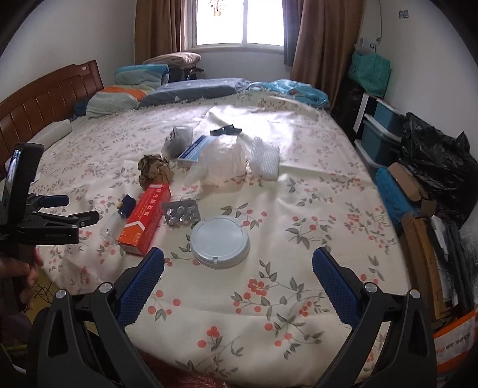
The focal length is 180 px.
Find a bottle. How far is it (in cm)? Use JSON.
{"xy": [115, 224], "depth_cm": 28.9}
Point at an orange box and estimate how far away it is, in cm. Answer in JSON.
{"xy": [146, 218], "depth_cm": 26.4}
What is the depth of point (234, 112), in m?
0.729
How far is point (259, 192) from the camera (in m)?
0.351
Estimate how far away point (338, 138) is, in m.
0.586
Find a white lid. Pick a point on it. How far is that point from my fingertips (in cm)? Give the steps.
Where the fingertips would meet: at (238, 248), depth ~ 12.9 cm
White lid: at (220, 242), depth ~ 25.4 cm
Ahead = object depth - fingertip depth = 25.4 - 12.9 = 12.5 cm
Right of the fingertips ~ -2.4 cm
Down from the fingertips ~ 2.5 cm
Distance = sqrt(ahead**2 + right**2 + down**2) = sqrt(12.5**2 + (-2.4)**2 + 2.5**2) = 13.0 cm
